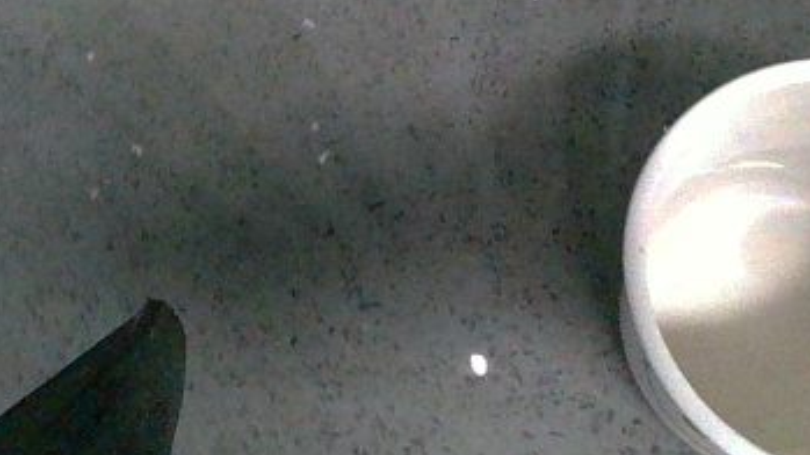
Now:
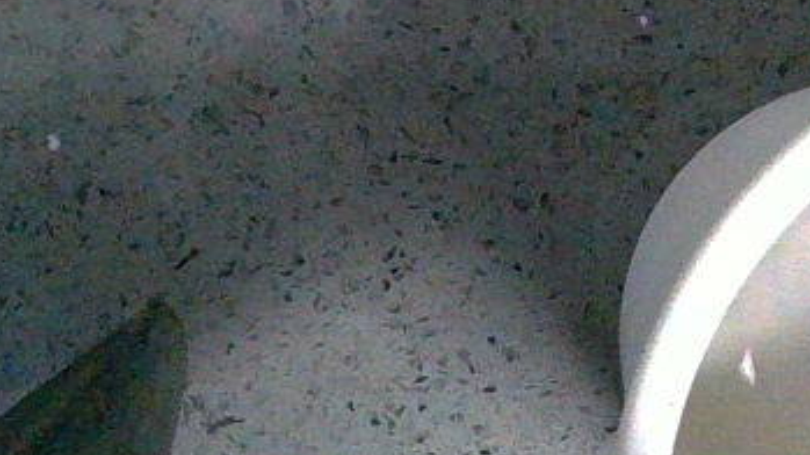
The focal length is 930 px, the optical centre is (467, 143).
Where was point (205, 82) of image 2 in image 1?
[413, 100]
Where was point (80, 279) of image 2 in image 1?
[313, 191]
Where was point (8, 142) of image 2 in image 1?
[292, 110]
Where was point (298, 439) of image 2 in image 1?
[417, 308]
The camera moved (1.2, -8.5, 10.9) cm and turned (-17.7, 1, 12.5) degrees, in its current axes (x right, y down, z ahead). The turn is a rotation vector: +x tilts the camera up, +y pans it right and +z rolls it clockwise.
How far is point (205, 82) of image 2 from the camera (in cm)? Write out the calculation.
In image 1: (413, 100)
Lens distortion: small
With the camera's turn undone = (413, 100) rotated by (17.7, -1, -12.5) degrees = (351, -184)
Parallax in y = -184 - 82 = -266 px
Pixels from centre = -184 - 143 = -327 px
Depth = (focal length × move down - pixels from centre × move ahead) / parallax = (930 × (-8.5) - (-327) × 10.9) / (-266) = (-7905 - (-3564.3)) / (-266) = -4340.7 / (-266) = 16.3 cm
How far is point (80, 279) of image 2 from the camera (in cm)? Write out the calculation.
In image 1: (313, 191)
Lens distortion: small
With the camera's turn undone = (313, 191) rotated by (17.7, -1, -12.5) degrees = (274, -64)
Parallax in y = -64 - 279 = -343 px
Pixels from centre = -64 - 143 = -207 px
Depth = (focal length × move down - pixels from centre × move ahead) / parallax = (930 × (-8.5) - (-207) × 10.9) / (-343) = (-7905 - (-2256.3)) / (-343) = -5648.7 / (-343) = 16.5 cm
